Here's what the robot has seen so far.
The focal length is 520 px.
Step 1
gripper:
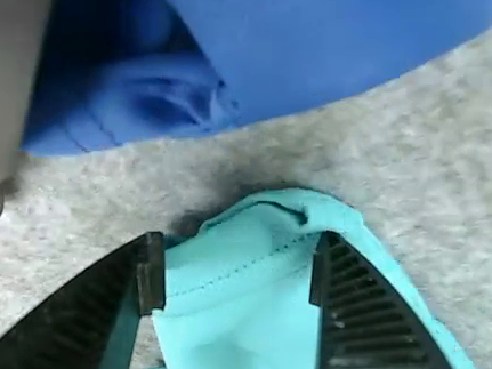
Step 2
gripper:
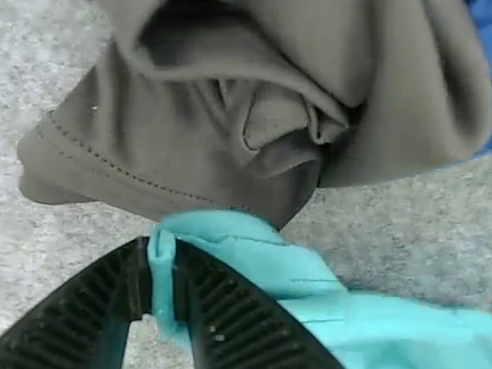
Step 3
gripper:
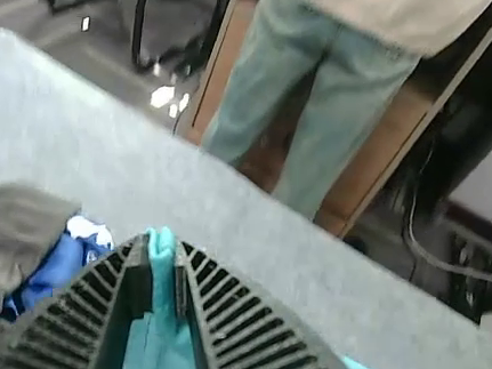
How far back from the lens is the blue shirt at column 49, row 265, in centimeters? 40.4
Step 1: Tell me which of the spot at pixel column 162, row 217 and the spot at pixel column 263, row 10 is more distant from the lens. spot at pixel column 162, row 217
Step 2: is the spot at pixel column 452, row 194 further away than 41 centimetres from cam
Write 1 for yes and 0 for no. 0
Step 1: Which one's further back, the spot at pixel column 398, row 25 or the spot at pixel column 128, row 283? spot at pixel column 128, row 283
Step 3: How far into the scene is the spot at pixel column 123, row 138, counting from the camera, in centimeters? 63.1
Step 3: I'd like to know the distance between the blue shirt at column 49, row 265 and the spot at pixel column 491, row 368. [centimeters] 48.0
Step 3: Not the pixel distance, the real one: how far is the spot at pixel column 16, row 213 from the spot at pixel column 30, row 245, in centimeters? 3.8
